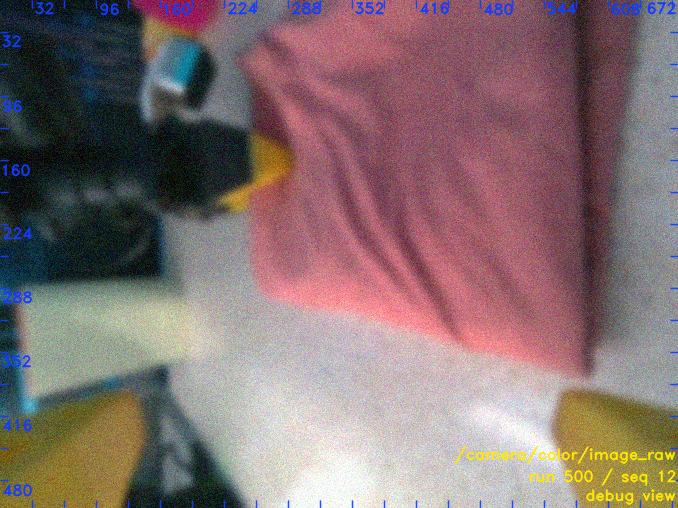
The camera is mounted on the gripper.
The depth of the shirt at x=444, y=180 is 186 millimetres.
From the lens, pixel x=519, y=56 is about 155 millimetres away.
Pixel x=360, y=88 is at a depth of 233 millimetres.
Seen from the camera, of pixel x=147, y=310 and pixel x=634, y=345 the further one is pixel x=147, y=310.
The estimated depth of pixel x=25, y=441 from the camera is 70 millimetres.
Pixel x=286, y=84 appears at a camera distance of 281 millimetres.
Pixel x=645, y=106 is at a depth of 150 millimetres.
